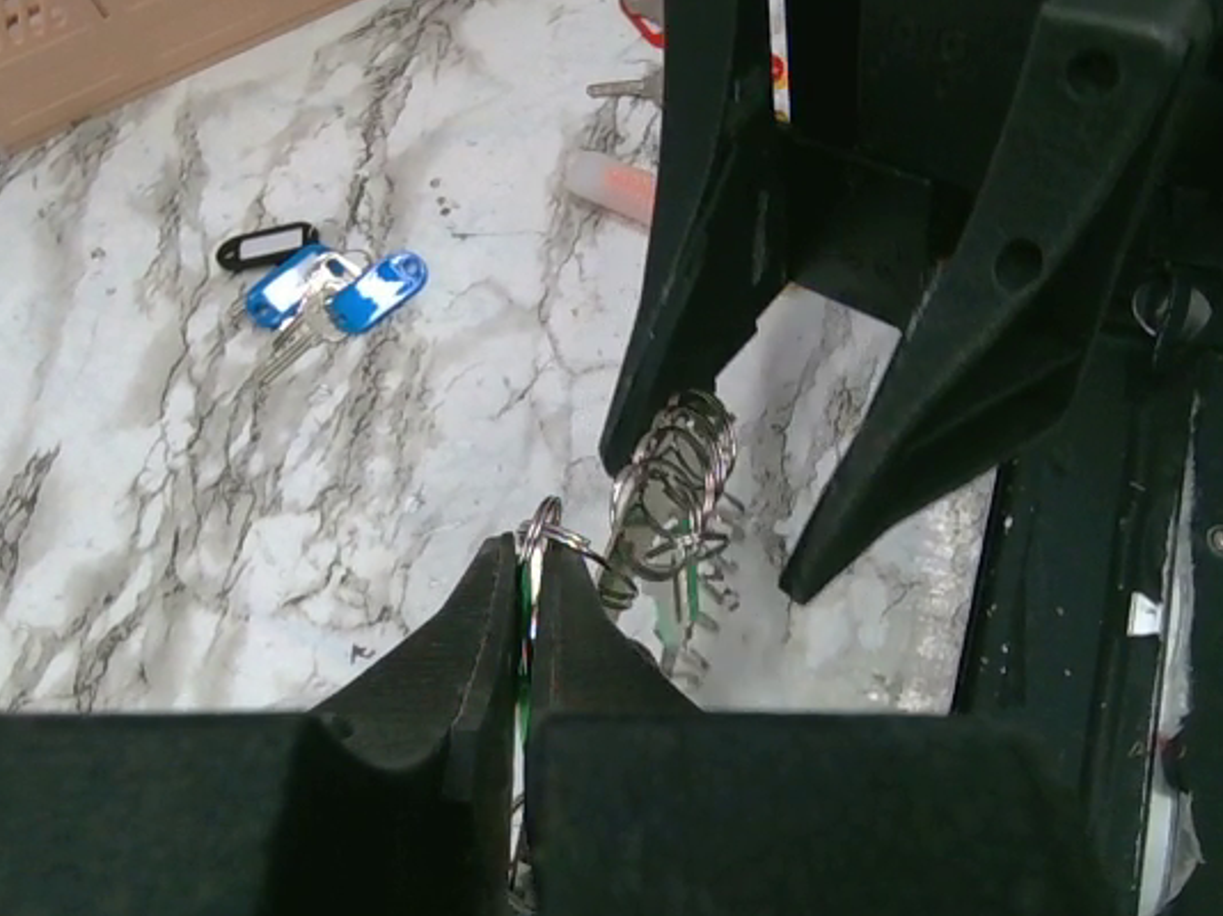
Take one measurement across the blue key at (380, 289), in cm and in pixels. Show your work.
Physical size ≈ 4.7 cm
Opposite edges: (338, 323), (421, 258)
Apparent size = √((421 − 338)² + (323 − 258)²) = 105 px
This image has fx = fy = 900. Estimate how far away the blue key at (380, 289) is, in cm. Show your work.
Distance = focal length × physical size / apparent size = 900 × 4.7 / 105 = 40.3 cm
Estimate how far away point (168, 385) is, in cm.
39.5
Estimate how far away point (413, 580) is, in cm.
34.9
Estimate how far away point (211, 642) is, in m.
0.34
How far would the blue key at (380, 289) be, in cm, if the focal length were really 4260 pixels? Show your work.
Distance = focal length × physical size / apparent size = 4260 × 4.7 / 105 = 190.7 cm
